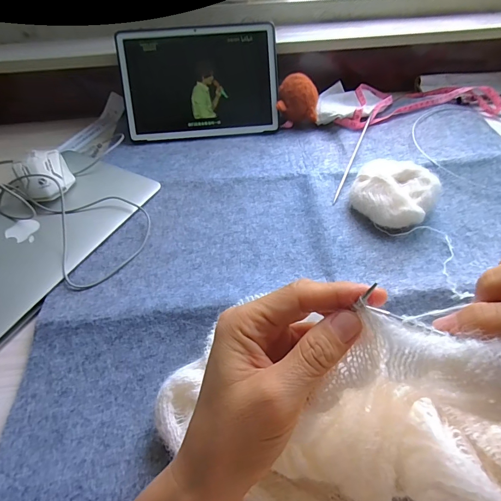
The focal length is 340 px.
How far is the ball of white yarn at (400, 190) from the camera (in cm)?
42.4
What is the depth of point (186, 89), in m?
0.533
